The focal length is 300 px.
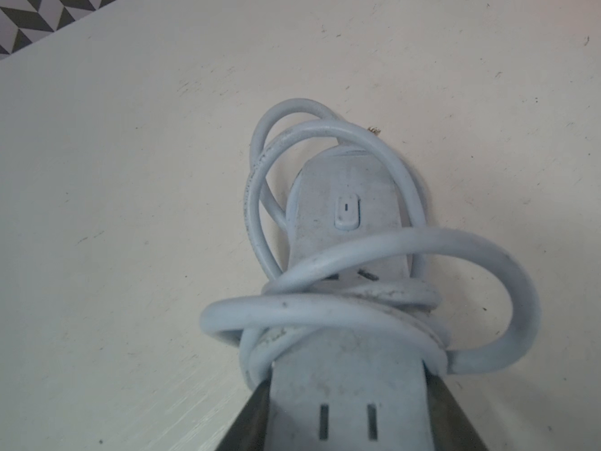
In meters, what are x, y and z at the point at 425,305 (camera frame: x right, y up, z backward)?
(0.039, -0.023, -0.091)

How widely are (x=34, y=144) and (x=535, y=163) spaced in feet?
1.16

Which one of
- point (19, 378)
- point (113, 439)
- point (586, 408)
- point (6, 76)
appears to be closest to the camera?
point (586, 408)

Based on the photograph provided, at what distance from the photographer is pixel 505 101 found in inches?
7.16

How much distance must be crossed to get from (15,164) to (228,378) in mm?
236

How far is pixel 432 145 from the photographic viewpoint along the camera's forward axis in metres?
0.18

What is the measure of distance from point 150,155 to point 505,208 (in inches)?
9.02

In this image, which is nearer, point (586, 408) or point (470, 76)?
point (586, 408)

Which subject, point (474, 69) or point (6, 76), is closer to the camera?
point (474, 69)

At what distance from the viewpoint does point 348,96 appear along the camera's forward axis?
208 millimetres

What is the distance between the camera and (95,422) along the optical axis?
0.15 meters

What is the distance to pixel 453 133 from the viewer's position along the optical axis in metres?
0.18

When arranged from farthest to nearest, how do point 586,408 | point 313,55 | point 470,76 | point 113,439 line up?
point 313,55 → point 470,76 → point 113,439 → point 586,408

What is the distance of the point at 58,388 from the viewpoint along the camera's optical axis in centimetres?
16.4

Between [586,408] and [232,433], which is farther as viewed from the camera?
[586,408]

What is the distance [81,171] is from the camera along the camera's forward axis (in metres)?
0.23

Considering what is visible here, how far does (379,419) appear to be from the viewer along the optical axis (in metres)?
0.08

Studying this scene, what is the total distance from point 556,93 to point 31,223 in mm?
352

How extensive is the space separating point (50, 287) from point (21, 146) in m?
0.13

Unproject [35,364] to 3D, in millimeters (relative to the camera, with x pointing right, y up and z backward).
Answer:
(-141, -69, -173)

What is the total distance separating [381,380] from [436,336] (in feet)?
0.06

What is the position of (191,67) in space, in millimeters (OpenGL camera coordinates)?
(-91, 125, -261)

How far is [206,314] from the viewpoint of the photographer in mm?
90
